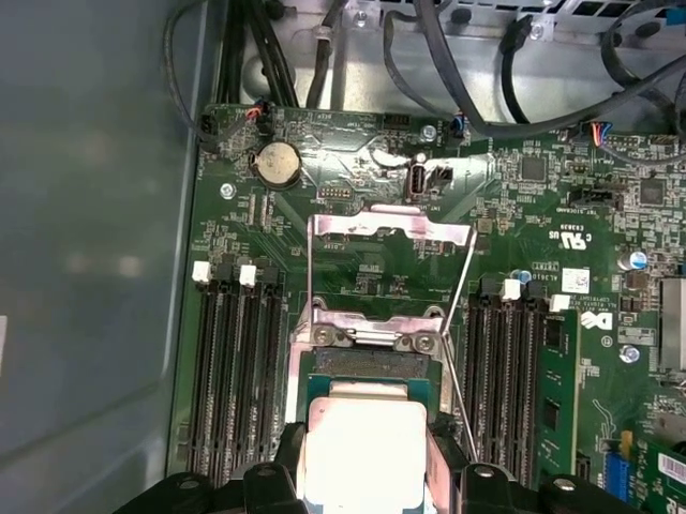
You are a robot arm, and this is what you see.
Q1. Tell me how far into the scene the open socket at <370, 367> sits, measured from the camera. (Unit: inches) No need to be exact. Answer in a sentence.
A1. Relative to the camera, the open socket at <370, 367> sits at a depth of 7 inches.

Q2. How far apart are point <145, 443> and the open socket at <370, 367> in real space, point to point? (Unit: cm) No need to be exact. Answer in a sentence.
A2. Taking depth into account, point <145, 443> and the open socket at <370, 367> are 10 centimetres apart.

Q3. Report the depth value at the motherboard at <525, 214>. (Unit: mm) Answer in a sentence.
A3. The motherboard at <525, 214> appears at a camera distance of 203 millimetres.

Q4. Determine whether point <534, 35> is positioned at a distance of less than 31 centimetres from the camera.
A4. yep

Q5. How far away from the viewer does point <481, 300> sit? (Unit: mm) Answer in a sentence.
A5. The distance between the lens and point <481, 300> is 195 millimetres.

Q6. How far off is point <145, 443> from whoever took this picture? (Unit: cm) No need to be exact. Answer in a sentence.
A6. From the lens, point <145, 443> is about 18 centimetres away.

